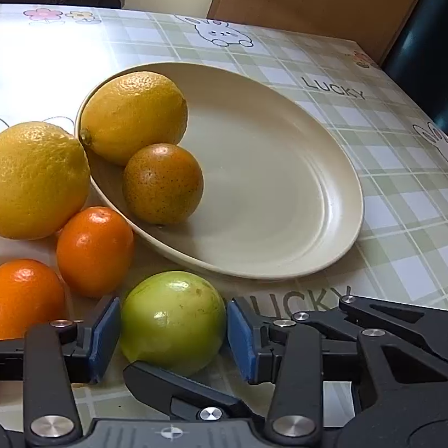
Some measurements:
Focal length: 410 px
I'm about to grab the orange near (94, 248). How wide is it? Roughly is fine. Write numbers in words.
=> thirty-four millimetres
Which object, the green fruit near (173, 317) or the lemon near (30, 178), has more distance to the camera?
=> the lemon
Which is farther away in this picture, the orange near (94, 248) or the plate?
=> the plate
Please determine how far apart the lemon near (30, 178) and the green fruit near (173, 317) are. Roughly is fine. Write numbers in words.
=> eighty-three millimetres
